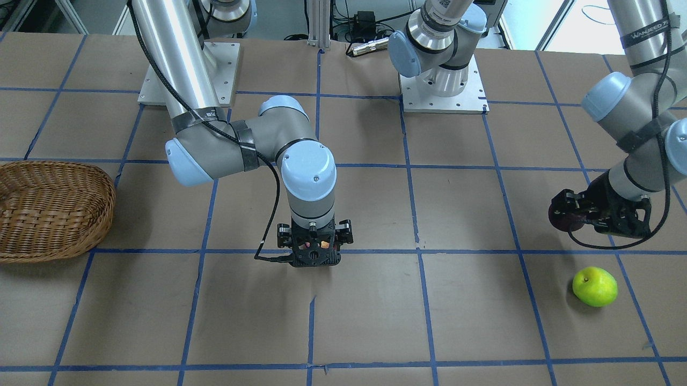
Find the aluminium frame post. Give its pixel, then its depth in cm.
(318, 11), 109.0 cm
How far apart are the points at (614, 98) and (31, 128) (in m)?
1.309
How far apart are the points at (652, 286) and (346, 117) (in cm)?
84.1
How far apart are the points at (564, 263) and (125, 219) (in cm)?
102.4
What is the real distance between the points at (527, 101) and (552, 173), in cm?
25.9
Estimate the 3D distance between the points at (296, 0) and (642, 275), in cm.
229.3
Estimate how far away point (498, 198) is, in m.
0.947
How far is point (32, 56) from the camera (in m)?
1.117
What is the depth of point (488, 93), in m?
1.130
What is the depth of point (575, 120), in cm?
108.8
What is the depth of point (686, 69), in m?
0.602
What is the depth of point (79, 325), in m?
0.748
